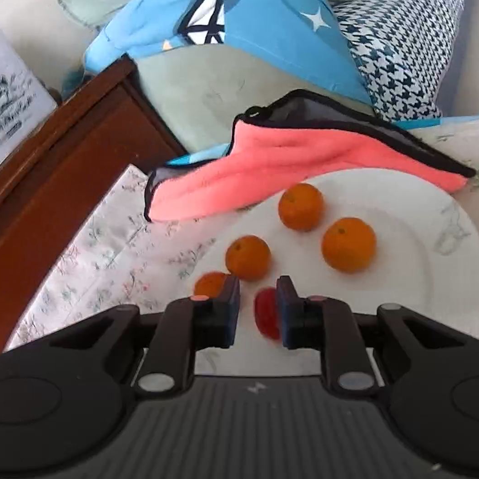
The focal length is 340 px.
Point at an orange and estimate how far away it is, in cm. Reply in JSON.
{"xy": [350, 239], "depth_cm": 18.6}
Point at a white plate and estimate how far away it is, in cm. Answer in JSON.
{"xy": [431, 266], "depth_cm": 16.3}
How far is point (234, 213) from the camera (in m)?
0.323
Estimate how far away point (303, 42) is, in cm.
29.3
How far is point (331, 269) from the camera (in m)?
0.207
